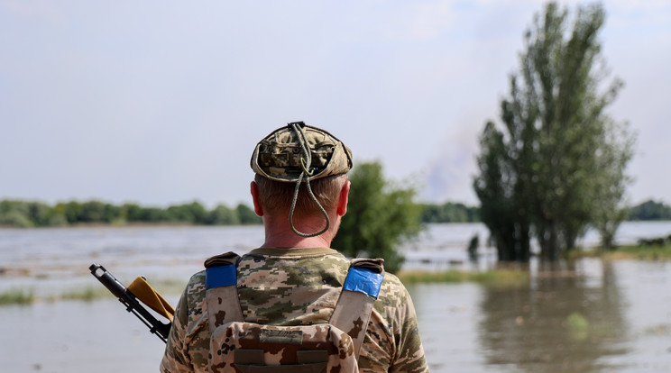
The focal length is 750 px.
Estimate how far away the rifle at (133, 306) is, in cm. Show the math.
Edges: (92, 263), (166, 341)
Actual size ≈ 38.1 cm
Size in pixels = sqrt((166 - 92)^2 + (341 - 263)^2) = 108 px
Distance from the camera = focal length * actual size / size in pixels = 750 * 38.1 / 108 = 264.6 cm
